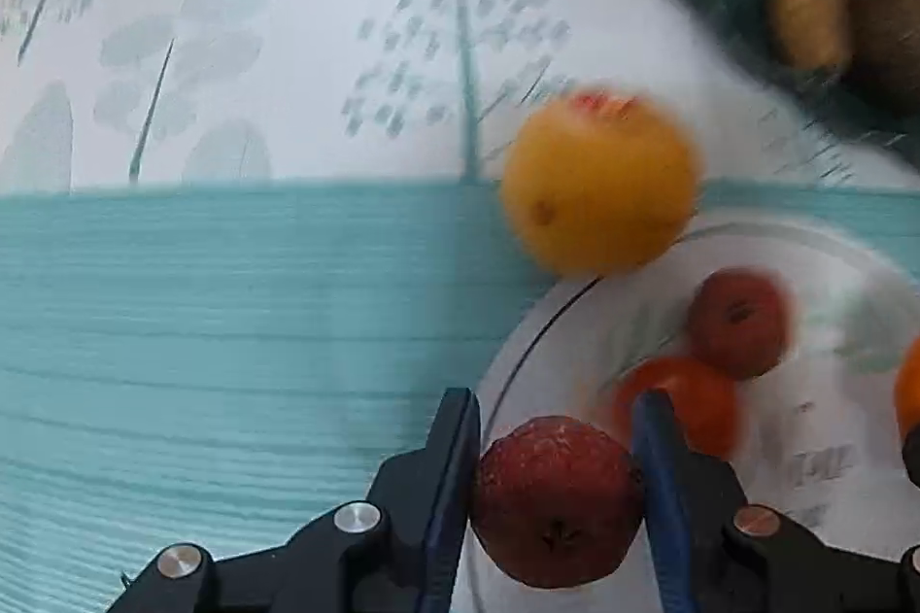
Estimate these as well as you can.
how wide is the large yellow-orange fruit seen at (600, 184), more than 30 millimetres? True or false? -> True
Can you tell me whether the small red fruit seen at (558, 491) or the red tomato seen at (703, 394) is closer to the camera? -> The small red fruit
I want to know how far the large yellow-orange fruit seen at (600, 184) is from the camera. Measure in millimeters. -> Approximately 145 millimetres
